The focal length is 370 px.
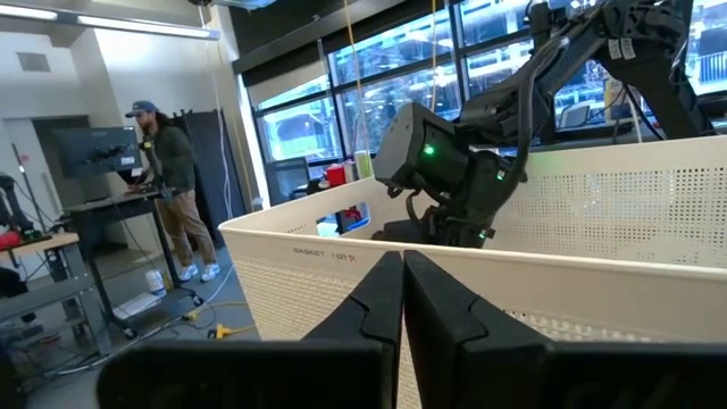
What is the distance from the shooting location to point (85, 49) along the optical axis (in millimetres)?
3885

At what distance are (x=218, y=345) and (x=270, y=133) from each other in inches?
200.33

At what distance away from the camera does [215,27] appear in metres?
4.412

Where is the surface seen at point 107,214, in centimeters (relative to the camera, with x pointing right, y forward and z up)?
(-204.1, 286.3, -4.6)

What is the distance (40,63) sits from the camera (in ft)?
12.466

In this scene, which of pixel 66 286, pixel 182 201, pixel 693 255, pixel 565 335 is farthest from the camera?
pixel 182 201

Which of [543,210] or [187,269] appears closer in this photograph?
[543,210]

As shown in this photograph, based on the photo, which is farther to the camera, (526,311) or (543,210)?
(543,210)

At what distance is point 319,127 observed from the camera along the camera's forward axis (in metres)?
4.453

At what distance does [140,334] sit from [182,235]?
103.9 centimetres

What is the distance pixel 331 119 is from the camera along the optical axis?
170.97 inches

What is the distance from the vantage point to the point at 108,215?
286.8 centimetres

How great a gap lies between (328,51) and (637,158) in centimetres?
421.8

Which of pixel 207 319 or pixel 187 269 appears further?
pixel 187 269

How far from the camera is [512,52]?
3.286 metres

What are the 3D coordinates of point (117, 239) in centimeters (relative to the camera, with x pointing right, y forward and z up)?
(-250.0, 365.2, -30.9)

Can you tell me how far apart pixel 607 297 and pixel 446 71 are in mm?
3787

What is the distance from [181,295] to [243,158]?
2.137 m

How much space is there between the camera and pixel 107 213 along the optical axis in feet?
9.397

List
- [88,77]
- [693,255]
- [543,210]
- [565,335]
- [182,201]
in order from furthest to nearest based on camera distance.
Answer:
[88,77], [182,201], [543,210], [693,255], [565,335]

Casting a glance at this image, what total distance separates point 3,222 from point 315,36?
3.139m

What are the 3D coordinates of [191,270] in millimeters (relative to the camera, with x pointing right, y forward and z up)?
(-1682, 3509, -601)

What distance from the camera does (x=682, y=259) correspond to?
34.1 centimetres
